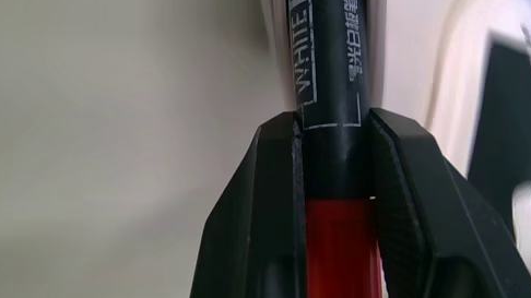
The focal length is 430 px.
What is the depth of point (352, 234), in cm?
8.5
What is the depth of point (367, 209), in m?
0.087
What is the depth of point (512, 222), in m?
0.295
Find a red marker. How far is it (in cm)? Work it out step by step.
Location: (325, 57)
Endpoints: (296, 102), (365, 98)
Size in pixels = sqrt((365 - 296)**2 + (102 - 98)**2) = 69 px
Real size ~ 1.5 cm
Depth = focal length * real size / size in pixels = 430 * 1.5 / 69 = 9.3 cm
